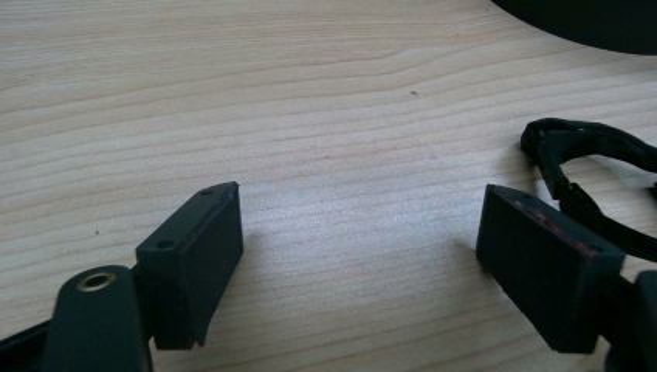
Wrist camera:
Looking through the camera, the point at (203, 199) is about 8.1 centimetres away.
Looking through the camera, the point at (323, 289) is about 9.8 centimetres away.
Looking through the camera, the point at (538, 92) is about 13.6 centimetres away.
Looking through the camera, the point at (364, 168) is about 11.8 centimetres away.
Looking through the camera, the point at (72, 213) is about 10.9 centimetres away.
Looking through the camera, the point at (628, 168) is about 12.0 centimetres away.
